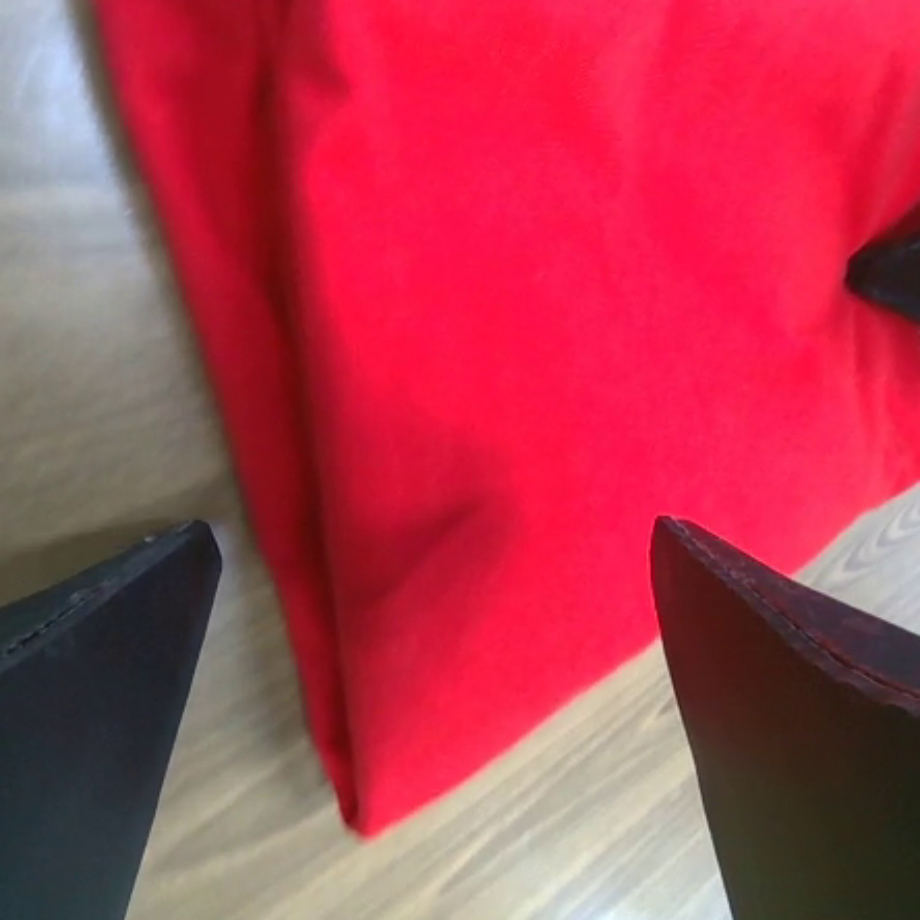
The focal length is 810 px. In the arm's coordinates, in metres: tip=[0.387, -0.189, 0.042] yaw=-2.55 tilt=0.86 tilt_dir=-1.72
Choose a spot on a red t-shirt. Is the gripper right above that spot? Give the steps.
Red t-shirt: pixel (581, 307)
Spot straight below the gripper: (393, 514)
Offset right in the picture ~ 0.051 m
Offset up in the picture ~ 0.036 m
Picture right, in the arm's axes = (cos(yaw), sin(yaw)) = (cos(-2.55), sin(-2.55)) = (-0.830, -0.558)
Picture up, in the arm's axes = (-sin(yaw), cos(yaw)) = (0.558, -0.830)
Move = offset right * picture right + offset up * picture up = 0.051 * (-0.830, -0.558) + 0.036 * (0.558, -0.830) = (-0.022, -0.058) m
Goal = tip + move = (0.387, -0.189) + (-0.022, -0.058) = (0.365, -0.247) m
Distance to move = sqrt((-0.022)**2 + (-0.058)**2) = 0.062 m
Lined up (within 0.02 m)? 0.062 >= 0.02, so no
